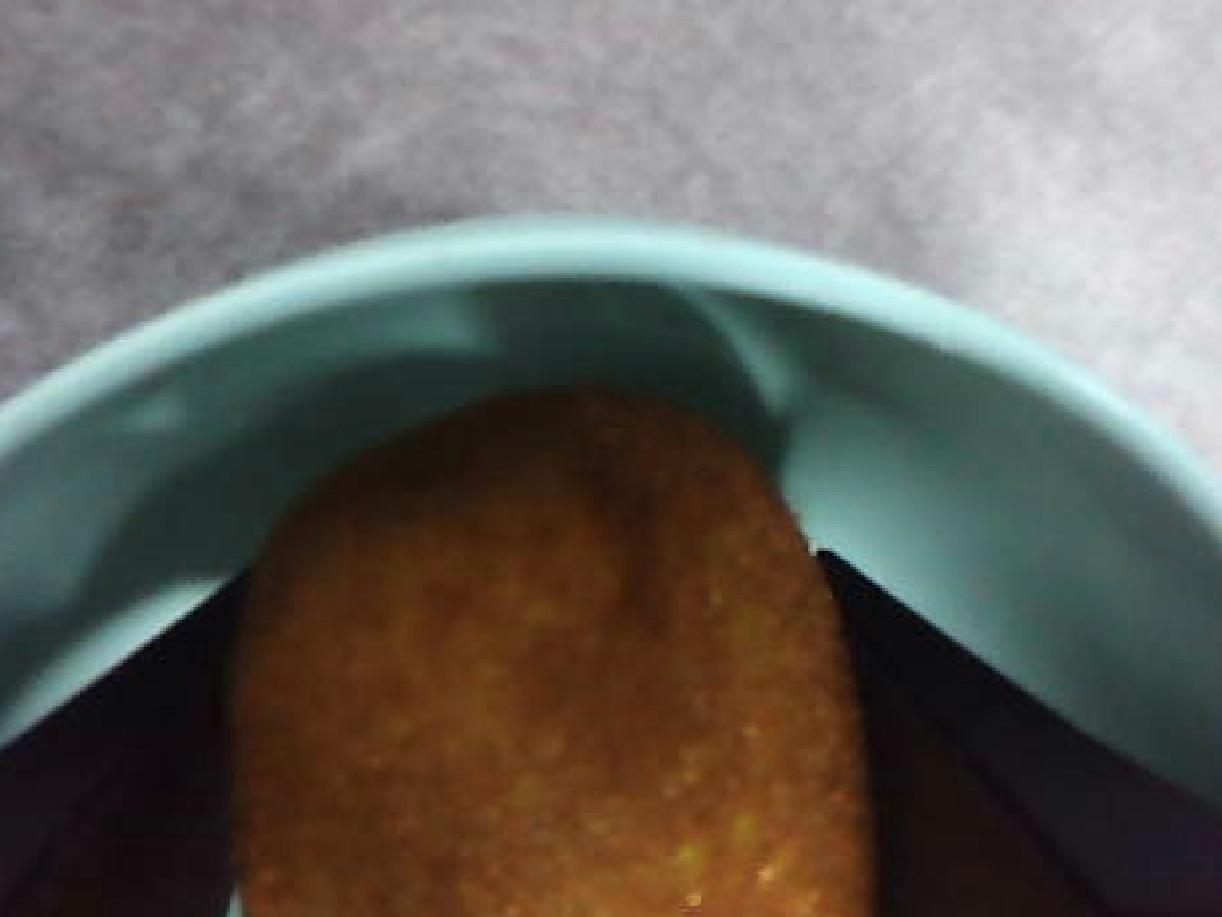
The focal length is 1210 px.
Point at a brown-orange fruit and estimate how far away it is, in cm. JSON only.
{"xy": [554, 685], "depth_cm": 8.5}
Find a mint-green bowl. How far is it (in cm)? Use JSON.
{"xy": [25, 463], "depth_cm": 9.7}
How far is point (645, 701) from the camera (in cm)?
8.5
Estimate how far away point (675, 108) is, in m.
0.126
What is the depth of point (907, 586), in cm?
12.4
